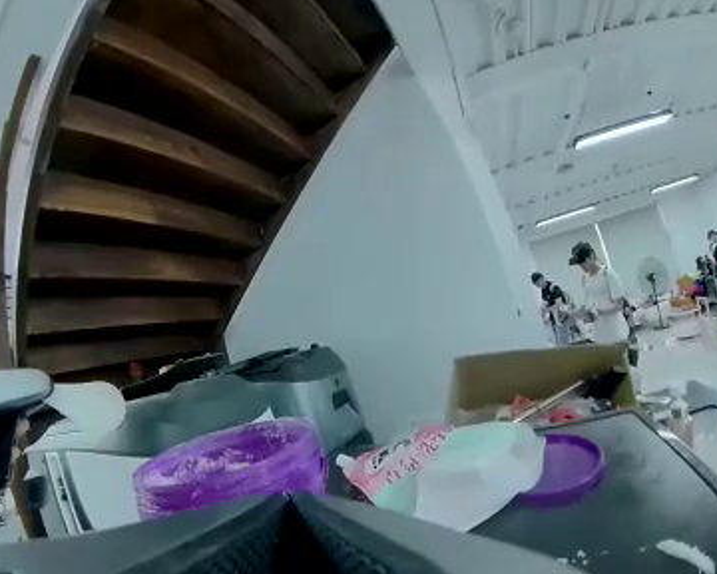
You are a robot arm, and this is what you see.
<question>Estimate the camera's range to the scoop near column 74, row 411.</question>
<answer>~16.4 centimetres</answer>
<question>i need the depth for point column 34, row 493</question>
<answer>~36.6 centimetres</answer>
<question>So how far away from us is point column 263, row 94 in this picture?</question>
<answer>~128.9 centimetres</answer>
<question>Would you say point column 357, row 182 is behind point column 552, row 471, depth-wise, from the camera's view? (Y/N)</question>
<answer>Y</answer>
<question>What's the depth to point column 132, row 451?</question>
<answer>~37.1 centimetres</answer>
